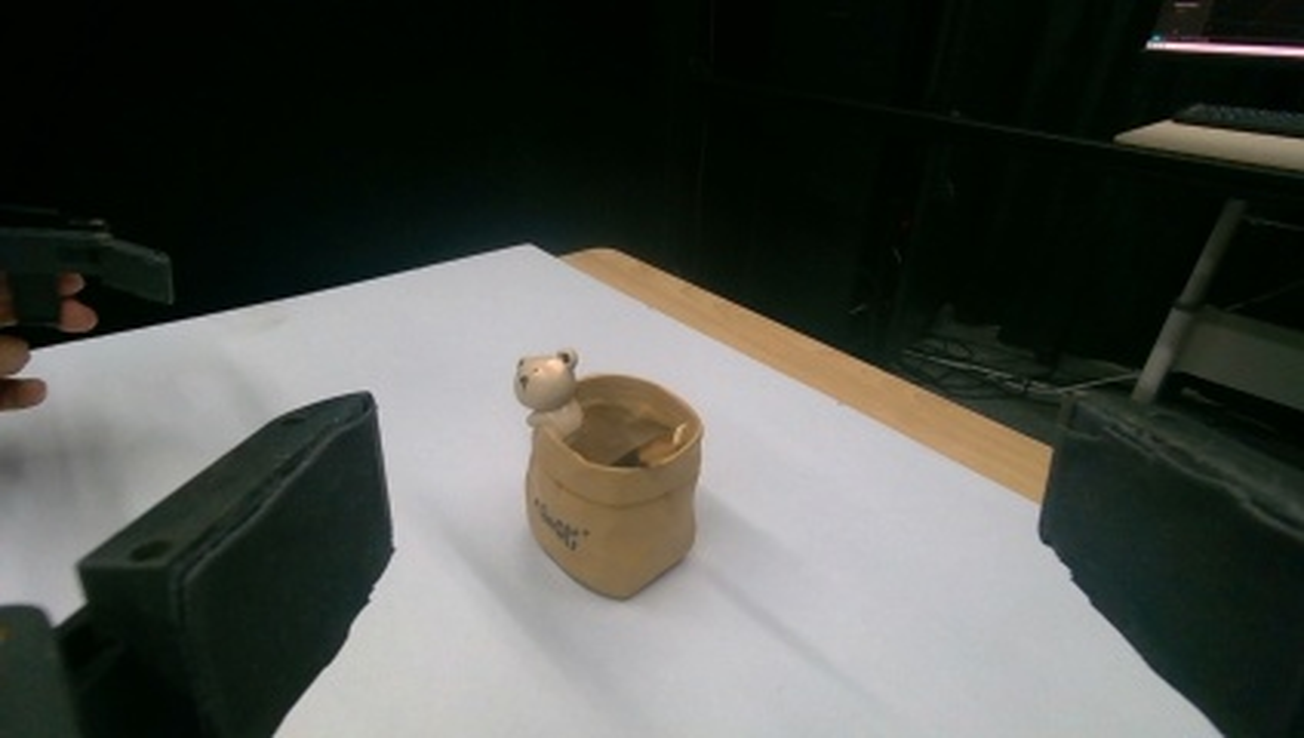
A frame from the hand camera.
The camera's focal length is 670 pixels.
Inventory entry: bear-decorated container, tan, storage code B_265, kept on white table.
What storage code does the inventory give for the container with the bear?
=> The inventory gives its storage code as B_265.
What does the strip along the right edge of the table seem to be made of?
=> It seems to be made of light-coloured wood.
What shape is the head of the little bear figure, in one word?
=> Round
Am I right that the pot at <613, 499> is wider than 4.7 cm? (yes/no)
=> Yes
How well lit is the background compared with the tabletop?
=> The background is very dark, while the tabletop is much brighter.
